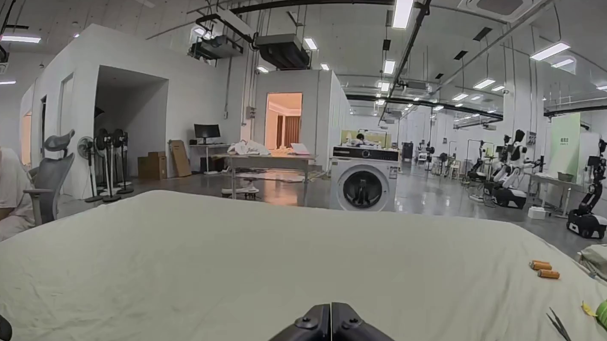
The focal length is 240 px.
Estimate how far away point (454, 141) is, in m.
7.42
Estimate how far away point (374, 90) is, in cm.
833.7
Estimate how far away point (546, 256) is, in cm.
62.3
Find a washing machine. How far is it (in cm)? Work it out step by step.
Location: (363, 173)
Edges: (331, 177), (396, 181)
Size in pixels = √((396 − 331)² + (181 − 177)²) = 65 px
Real size ≈ 58.2 cm
Distance = focal length × real size / size in pixels = 240 × 58.2 / 65 = 214.9 cm
